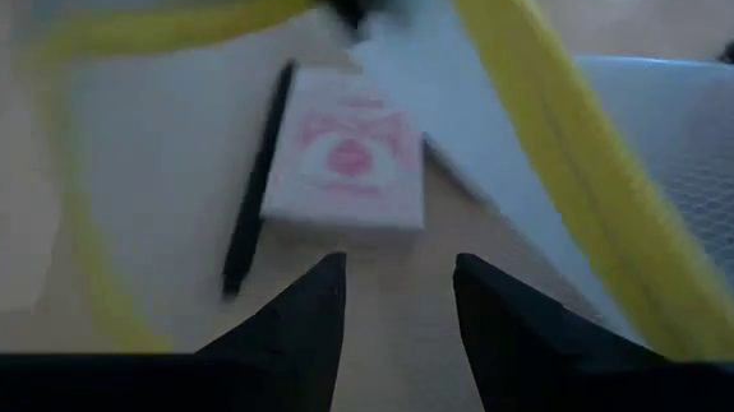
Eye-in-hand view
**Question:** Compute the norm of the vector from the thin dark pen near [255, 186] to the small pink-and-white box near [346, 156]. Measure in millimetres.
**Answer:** ~48 mm.

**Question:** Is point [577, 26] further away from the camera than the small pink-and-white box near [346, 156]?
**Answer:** Yes.

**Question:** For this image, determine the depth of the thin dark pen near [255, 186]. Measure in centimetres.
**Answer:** ~20.4 cm.

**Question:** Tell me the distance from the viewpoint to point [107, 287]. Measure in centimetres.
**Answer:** ~16.8 cm.

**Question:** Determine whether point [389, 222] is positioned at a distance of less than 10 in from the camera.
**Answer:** Yes.

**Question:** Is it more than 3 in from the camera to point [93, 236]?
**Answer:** Yes.

